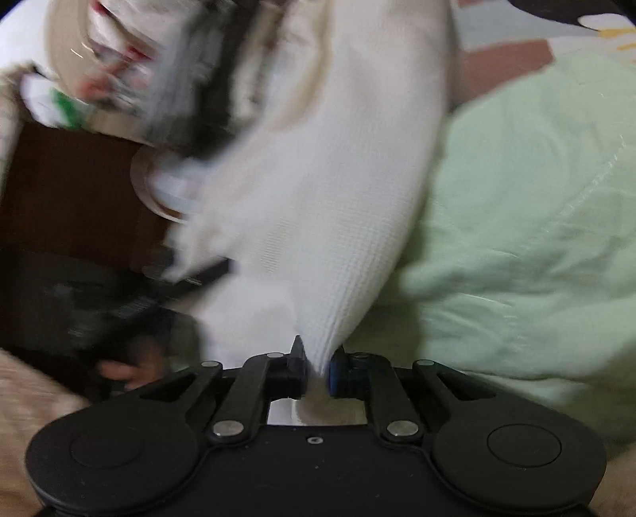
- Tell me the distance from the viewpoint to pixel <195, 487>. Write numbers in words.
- four centimetres
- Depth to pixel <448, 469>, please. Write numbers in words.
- four centimetres
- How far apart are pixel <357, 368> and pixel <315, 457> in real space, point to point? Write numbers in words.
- five centimetres
